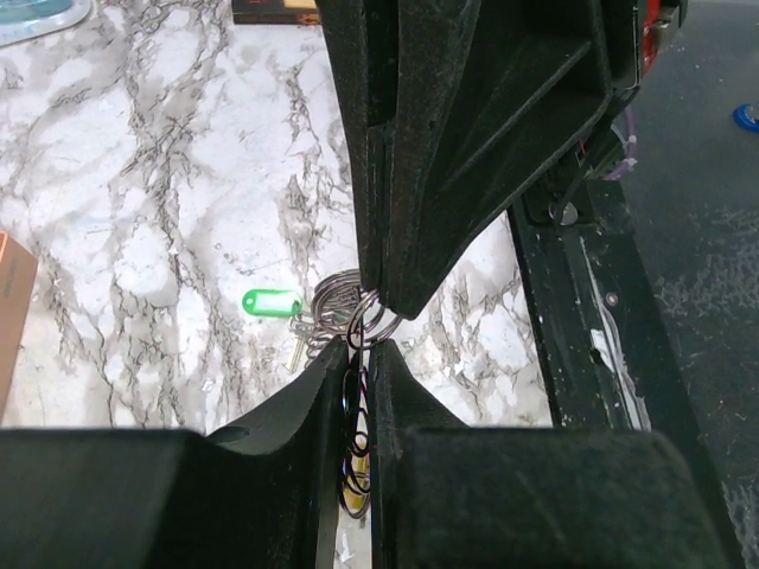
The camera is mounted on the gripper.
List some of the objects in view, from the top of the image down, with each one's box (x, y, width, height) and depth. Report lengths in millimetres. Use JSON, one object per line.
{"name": "cardboard box", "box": [0, 231, 37, 186], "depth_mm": 350}
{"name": "green key tag", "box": [242, 289, 60, 29], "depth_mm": 387}

